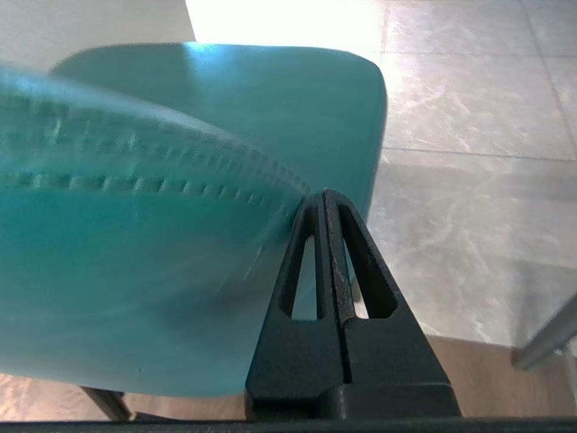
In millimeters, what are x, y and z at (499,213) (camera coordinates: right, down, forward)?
(580, -9, 1046)

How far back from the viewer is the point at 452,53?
1.58 metres

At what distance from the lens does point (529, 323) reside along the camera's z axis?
846 millimetres

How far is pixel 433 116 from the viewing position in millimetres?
1335

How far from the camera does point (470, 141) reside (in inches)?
48.68

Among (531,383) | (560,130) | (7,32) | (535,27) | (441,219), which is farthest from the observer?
(535,27)

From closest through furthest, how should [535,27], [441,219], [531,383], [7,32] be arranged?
[7,32]
[531,383]
[441,219]
[535,27]

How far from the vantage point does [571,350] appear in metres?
0.80

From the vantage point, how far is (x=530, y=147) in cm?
119.3

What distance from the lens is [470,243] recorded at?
994mm

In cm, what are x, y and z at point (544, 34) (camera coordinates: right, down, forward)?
(108.2, -76.8, 160.4)

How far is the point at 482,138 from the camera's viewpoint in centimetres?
124.4

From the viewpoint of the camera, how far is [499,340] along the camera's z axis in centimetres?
83.1

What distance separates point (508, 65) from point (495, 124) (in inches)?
15.29

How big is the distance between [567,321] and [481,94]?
1034mm

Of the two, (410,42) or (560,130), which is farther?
(410,42)

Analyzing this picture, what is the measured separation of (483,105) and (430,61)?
33.9 cm

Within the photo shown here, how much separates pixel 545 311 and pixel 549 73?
1.03m

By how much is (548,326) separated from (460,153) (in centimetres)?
69.3

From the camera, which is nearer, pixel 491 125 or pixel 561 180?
pixel 561 180

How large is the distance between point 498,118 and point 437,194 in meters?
0.43

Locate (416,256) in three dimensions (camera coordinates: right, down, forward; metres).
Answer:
(0.329, 0.103, 0.987)

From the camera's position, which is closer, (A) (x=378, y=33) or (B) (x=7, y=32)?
(B) (x=7, y=32)
